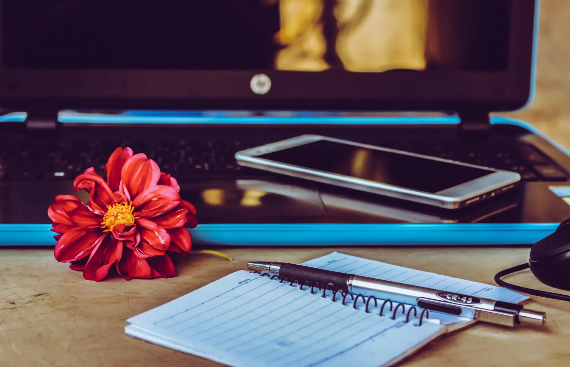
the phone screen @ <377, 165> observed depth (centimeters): 51.0
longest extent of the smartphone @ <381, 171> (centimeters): 15.3
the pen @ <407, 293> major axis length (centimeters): 12.6
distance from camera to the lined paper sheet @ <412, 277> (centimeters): 40.8
